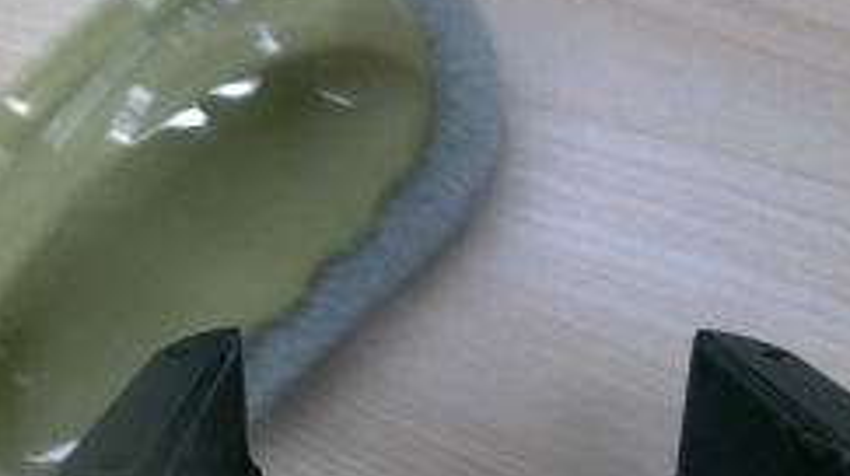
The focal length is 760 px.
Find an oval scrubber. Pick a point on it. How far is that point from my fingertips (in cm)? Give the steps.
Where the fingertips would meet: pixel (457, 383), depth ≈ 11.2 cm
Oval scrubber: pixel (232, 162), depth ≈ 12.8 cm
Forward = object depth - fingertip depth = 12.8 - 11.2 = 1.6 cm
Right of the fingertips ≈ -3.7 cm
Down from the fingertips ≈ -3.6 cm
Distance = √(forward² + right² + down²) = √(1.6² + (-3.7)² + (-3.6)²) = 5.4 cm
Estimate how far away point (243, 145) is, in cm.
12.7
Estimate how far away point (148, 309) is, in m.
0.130
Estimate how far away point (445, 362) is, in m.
0.157
